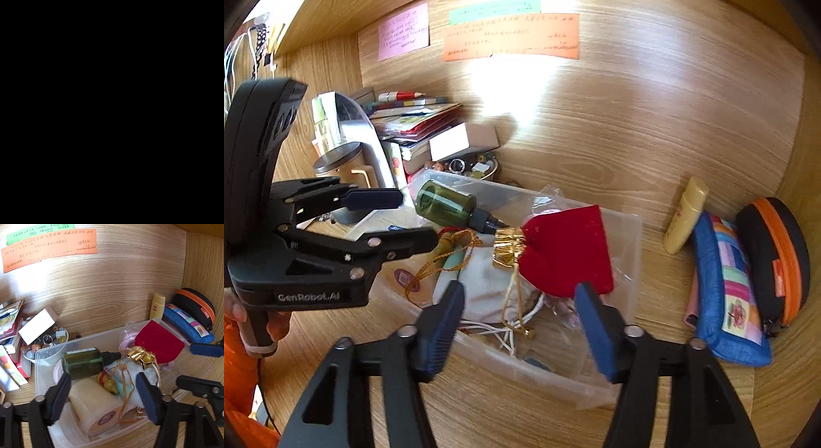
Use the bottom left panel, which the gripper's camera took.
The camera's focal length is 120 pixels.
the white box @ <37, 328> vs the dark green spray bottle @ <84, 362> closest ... the dark green spray bottle
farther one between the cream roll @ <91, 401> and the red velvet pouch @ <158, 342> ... the red velvet pouch
